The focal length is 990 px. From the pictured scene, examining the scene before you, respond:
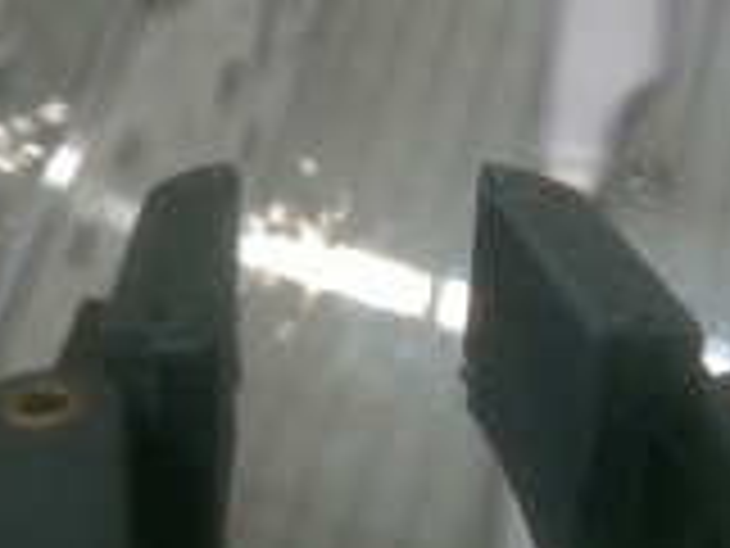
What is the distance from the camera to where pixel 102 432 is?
0.067 meters

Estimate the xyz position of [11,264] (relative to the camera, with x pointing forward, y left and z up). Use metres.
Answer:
(0.211, 0.078, 0.002)

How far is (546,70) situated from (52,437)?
0.519 feet

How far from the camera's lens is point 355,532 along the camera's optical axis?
18.8 centimetres

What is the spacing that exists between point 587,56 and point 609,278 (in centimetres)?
12.8

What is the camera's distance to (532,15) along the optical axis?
8.16 inches

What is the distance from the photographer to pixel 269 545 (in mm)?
190

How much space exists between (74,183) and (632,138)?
0.118 m

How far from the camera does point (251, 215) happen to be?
0.674ft

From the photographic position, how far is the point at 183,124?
0.699ft

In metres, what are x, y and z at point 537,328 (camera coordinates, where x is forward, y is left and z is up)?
(0.091, -0.015, -0.005)

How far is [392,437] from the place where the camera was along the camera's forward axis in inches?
7.54

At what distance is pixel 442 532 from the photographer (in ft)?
0.612

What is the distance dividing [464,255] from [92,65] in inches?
3.70

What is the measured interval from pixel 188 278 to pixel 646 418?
0.038 metres

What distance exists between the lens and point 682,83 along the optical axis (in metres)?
0.199

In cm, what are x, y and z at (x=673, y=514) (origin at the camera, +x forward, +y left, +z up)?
(8.1, -2.4, -1.8)

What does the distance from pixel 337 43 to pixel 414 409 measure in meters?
0.080
